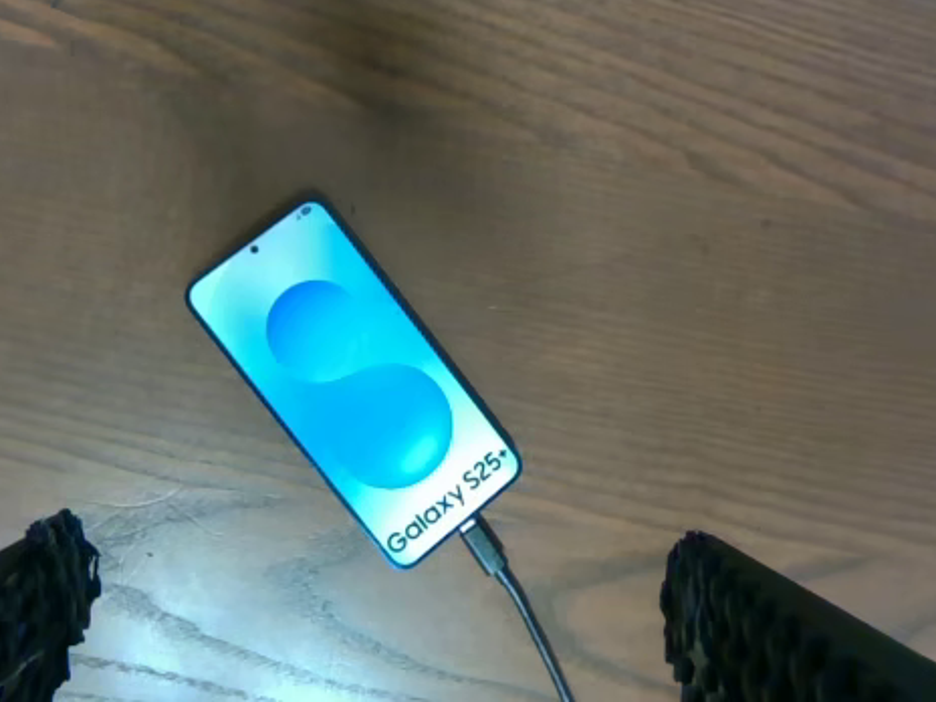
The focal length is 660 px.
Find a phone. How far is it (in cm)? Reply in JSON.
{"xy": [303, 311], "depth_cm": 28.5}
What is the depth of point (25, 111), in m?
0.28
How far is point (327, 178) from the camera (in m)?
0.30
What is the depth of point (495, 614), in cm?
30.0
